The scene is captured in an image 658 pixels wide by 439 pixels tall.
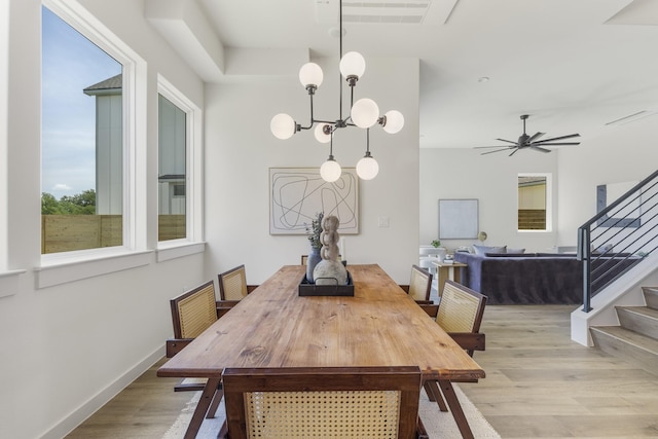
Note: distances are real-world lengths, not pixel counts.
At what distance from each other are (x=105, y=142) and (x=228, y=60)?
157cm

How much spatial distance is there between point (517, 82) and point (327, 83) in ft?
7.83

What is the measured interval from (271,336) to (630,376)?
277 cm

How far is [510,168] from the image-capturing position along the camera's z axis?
297 inches

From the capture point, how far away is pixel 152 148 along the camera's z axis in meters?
2.60

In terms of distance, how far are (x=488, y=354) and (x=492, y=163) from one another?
19.2 feet

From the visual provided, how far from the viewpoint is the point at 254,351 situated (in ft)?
3.52

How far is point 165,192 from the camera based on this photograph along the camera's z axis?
9.89ft

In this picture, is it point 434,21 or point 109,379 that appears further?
point 434,21

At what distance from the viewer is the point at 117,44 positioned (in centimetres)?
223

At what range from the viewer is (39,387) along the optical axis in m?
1.59

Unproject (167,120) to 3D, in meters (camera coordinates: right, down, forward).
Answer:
(-1.50, -0.92, 3.07)

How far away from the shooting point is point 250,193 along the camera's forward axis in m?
3.54

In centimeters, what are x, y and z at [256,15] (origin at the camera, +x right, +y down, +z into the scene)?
(-61, -170, 277)

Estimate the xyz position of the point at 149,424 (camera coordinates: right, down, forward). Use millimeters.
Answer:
(-1000, 1140, 1843)

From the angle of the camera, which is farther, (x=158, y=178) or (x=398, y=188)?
(x=398, y=188)

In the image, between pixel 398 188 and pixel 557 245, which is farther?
pixel 557 245

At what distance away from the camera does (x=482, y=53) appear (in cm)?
332

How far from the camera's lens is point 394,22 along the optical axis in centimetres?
275

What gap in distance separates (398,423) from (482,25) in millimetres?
3176

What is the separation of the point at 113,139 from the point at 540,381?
3.46 m

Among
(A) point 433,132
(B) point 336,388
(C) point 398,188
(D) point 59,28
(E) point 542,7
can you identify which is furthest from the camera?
(A) point 433,132

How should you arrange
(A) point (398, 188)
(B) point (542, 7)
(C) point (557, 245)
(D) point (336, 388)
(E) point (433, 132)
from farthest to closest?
(C) point (557, 245), (E) point (433, 132), (A) point (398, 188), (B) point (542, 7), (D) point (336, 388)
